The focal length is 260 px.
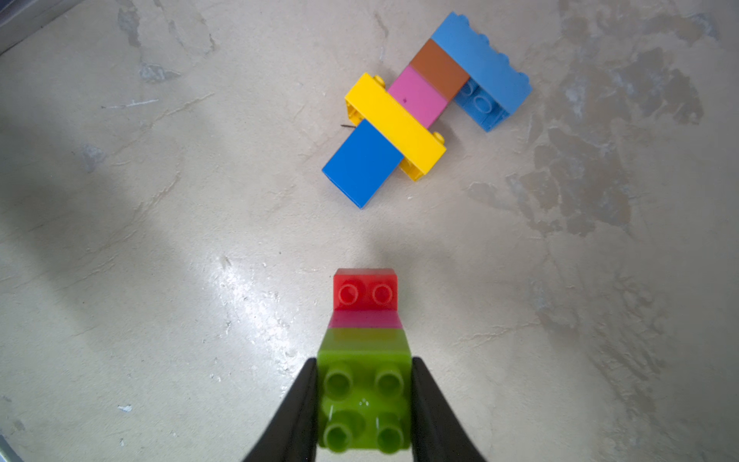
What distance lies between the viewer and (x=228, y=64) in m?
0.183

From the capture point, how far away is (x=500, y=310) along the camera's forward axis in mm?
186

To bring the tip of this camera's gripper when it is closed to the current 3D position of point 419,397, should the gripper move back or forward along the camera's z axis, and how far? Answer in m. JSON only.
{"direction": "back", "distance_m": 0.019}

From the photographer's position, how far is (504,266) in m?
0.186

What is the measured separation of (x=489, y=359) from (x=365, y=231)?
12.4 cm

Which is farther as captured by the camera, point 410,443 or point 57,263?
point 57,263

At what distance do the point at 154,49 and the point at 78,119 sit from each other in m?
0.071

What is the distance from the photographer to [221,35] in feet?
0.599

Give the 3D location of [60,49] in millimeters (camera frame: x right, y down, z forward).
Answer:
(-214, -117, 182)

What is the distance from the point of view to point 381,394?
0.083 meters

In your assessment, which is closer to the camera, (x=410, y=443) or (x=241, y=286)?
(x=410, y=443)

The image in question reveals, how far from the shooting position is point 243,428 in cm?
18.7

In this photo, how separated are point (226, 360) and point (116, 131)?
6.70 inches

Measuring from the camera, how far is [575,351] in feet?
0.613

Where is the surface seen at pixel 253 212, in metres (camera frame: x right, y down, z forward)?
(-0.079, -0.011, 0.185)

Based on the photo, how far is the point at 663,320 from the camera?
0.187m

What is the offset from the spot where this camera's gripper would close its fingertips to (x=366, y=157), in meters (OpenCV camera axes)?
(0.000, -0.089, 0.057)

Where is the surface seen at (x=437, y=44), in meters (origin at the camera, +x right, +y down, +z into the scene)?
(0.042, -0.100, 0.151)

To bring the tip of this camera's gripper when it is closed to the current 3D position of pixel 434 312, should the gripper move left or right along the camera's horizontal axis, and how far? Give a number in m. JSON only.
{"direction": "right", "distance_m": 0.049}

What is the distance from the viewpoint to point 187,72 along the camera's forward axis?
0.183 meters

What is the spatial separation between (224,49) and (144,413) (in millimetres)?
249

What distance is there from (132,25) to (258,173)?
131 mm

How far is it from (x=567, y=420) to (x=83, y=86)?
1.347 feet

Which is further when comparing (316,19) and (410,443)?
(316,19)

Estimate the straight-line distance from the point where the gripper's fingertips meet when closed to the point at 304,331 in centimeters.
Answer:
10.3
